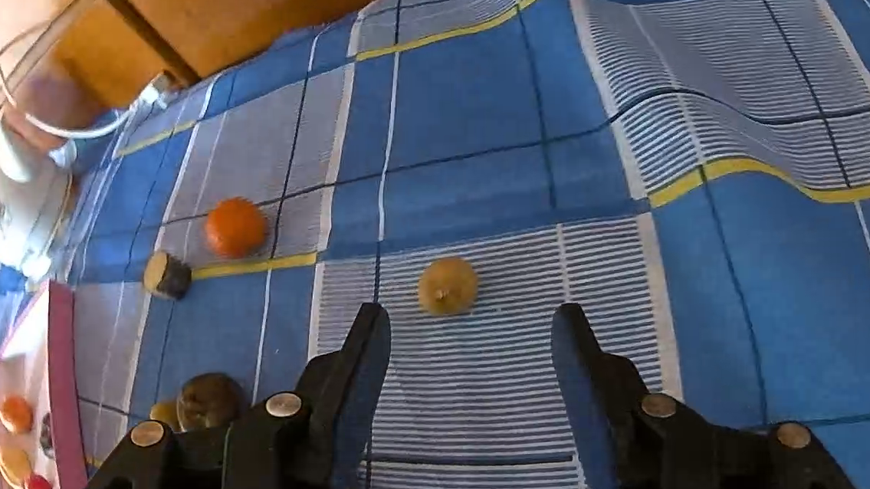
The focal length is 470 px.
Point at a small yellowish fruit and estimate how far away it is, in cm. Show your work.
Location: (448, 285)
Endpoints: (417, 286), (478, 286)
Size in the image = 478 − 417 = 61 px
Real size ≈ 2.7 cm
Depth = focal length × real size / size in the image = 470 × 2.7 / 61 = 20.8 cm
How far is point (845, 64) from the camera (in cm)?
19.9
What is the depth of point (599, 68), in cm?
23.3
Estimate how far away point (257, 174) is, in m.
0.308
